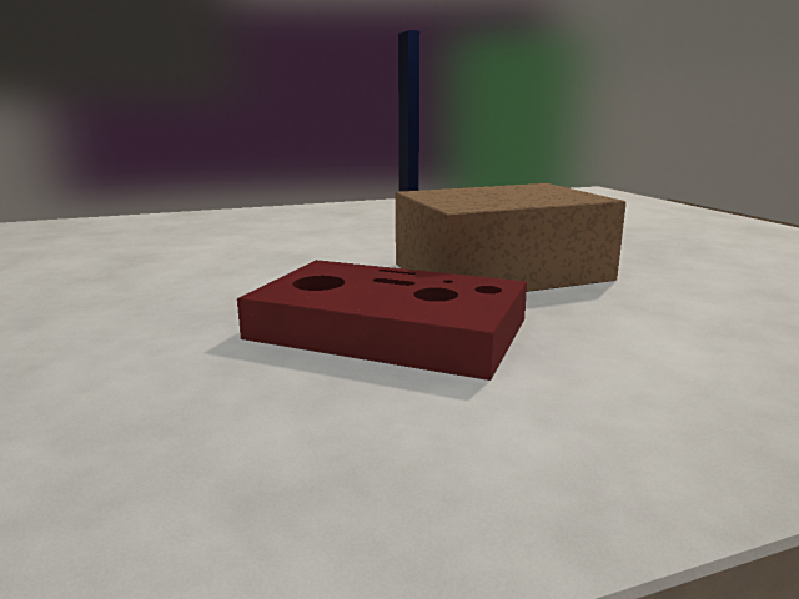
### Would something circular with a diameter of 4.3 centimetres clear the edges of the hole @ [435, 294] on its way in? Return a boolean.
false

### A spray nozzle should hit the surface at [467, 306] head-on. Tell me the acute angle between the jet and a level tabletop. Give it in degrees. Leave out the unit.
90

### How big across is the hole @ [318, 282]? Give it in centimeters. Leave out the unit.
3.0

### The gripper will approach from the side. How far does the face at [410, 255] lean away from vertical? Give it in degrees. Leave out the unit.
0

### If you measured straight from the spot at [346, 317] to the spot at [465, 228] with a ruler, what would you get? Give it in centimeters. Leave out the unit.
11.2

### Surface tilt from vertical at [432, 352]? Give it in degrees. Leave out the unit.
0

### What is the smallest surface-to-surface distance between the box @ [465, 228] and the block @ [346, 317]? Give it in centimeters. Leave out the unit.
1.3

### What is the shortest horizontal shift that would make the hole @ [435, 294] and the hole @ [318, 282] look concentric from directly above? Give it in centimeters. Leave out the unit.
6.9

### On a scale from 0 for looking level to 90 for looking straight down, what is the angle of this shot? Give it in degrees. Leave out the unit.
19

